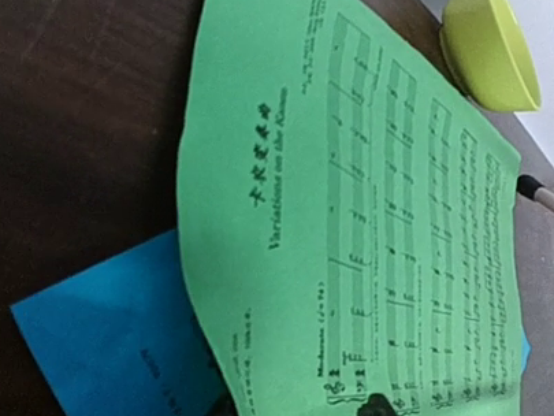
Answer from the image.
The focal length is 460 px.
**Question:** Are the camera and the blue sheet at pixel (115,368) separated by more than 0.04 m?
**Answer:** yep

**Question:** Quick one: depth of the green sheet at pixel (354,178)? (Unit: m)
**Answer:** 0.177 m

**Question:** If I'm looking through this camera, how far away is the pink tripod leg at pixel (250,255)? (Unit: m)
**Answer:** I can't find the pink tripod leg in this picture.

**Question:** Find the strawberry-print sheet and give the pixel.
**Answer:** I can't tell, because I don't see any strawberry-print sheet.

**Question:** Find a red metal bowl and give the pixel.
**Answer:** I don't see any red metal bowl in this image.

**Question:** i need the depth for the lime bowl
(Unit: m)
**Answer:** 0.262 m

